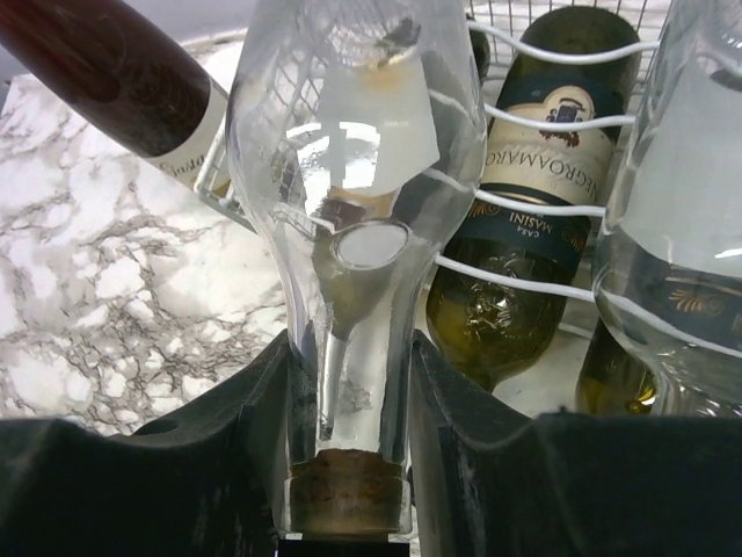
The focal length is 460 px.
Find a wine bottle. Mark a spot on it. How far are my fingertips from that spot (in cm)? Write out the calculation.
Where the fingertips would meet: pixel (356, 341), depth ≈ 14.9 cm
Wine bottle: pixel (122, 74), depth ≈ 24.8 cm
Forward = object depth - fingertip depth = 24.8 - 14.9 = 9.9 cm
Right of the fingertips ≈ -13.3 cm
Down from the fingertips ≈ -13.3 cm
Total distance = sqrt(forward^2 + right^2 + down^2) = sqrt(9.9^2 + (-13.3)^2 + (-13.3)^2) = 21.3 cm
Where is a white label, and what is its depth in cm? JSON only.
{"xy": [181, 163], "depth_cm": 30.6}
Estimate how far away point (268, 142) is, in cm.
11.4
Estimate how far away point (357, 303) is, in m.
0.12
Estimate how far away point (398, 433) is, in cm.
12.5
